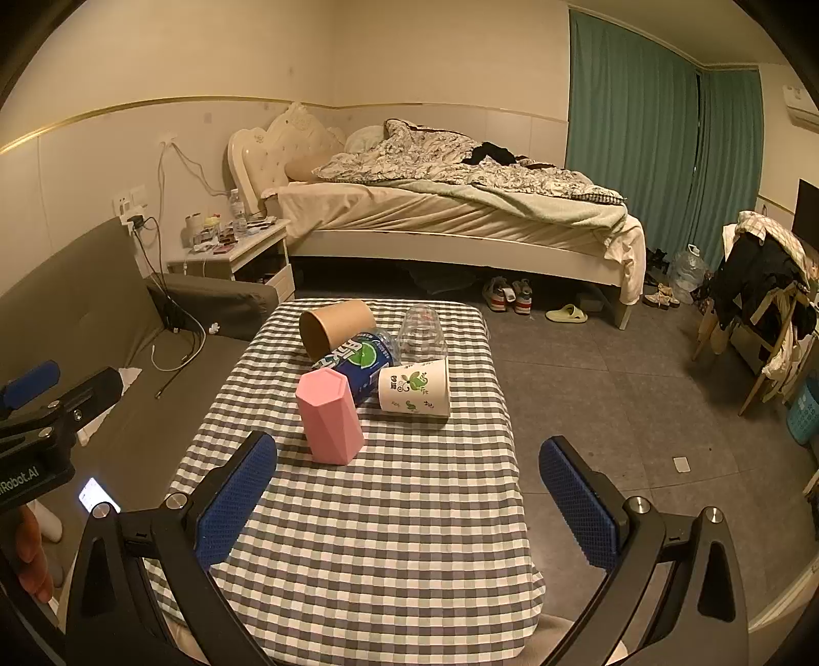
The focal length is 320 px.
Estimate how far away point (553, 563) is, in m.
0.610
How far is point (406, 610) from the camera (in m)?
0.198
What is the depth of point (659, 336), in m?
1.439
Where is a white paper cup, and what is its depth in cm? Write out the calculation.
Pixel: (416, 387)
Edge pixels: (378, 389), (448, 387)
Size in the image = √((448 - 378)² + (389 - 387)²) = 70 px
True size ≈ 8.0 cm
Distance from the camera = focal length · true size / size in the image = 320 · 8.0 / 70 = 36.6 cm
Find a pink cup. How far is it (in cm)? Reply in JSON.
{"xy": [331, 424], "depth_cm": 28.8}
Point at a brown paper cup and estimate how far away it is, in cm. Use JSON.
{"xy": [328, 327], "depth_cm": 40.3}
